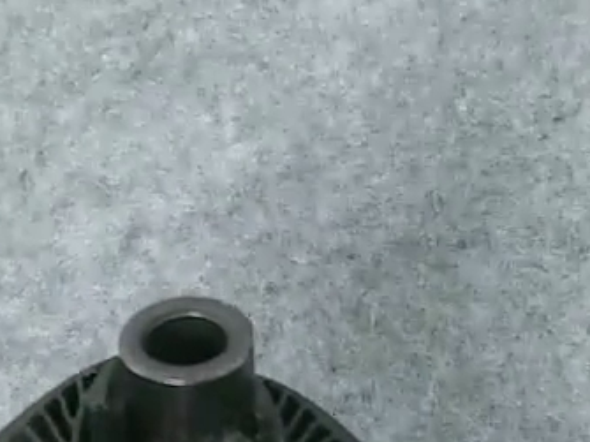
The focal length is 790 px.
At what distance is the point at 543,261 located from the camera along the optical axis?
0.25 m

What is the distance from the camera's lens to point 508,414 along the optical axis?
232 mm

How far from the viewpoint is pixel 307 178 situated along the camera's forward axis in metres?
0.27

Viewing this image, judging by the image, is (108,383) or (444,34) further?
(444,34)

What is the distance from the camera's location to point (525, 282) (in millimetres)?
249

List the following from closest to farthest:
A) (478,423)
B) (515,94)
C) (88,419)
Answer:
(88,419)
(478,423)
(515,94)

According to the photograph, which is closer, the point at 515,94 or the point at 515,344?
the point at 515,344

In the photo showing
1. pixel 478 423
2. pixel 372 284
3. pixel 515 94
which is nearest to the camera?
pixel 478 423

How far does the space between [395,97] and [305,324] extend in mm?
88

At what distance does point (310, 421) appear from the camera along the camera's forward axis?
116 mm

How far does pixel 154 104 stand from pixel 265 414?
19.4cm

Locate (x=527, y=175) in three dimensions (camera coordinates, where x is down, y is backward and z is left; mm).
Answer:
(-15, -264, -75)

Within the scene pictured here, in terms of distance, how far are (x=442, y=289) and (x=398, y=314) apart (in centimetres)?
1.6

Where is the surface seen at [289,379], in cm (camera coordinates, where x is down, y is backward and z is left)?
(4.9, -24.2, 0.2)

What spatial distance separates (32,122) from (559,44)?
19.0 centimetres

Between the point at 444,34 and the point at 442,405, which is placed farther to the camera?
the point at 444,34

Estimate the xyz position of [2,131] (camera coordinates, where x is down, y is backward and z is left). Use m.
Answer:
(-0.034, -0.295, 0.110)

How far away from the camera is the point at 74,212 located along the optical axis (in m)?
0.28

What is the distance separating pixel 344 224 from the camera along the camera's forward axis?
263 millimetres

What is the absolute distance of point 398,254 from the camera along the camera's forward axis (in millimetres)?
257

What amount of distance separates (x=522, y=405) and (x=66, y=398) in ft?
0.51

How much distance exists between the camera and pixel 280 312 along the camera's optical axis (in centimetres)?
25.2

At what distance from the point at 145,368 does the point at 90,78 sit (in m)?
0.21
